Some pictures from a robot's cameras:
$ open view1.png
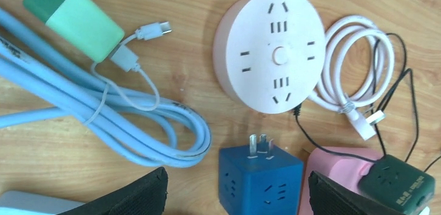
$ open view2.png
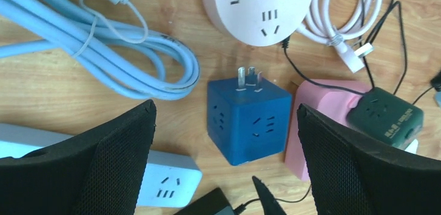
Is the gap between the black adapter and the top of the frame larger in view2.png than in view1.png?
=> no
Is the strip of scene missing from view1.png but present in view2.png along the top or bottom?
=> bottom
